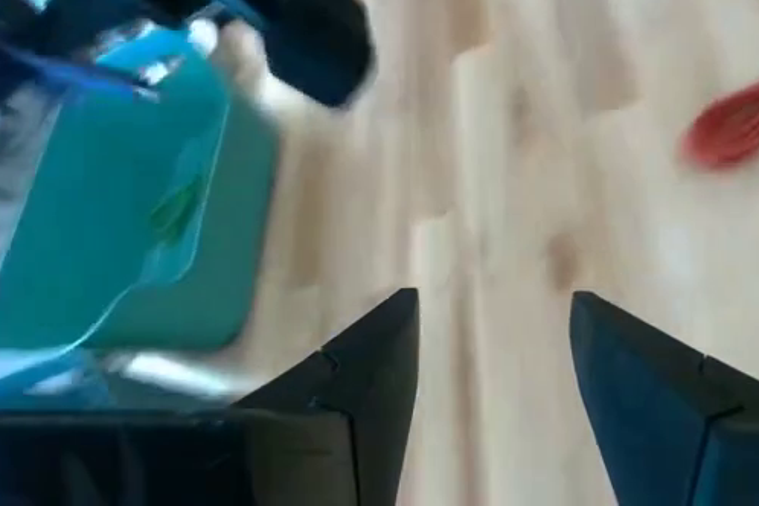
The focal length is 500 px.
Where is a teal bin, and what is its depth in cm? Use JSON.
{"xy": [112, 169], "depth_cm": 50.7}
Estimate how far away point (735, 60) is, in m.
0.309
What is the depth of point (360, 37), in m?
0.177
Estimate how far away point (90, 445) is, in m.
0.034
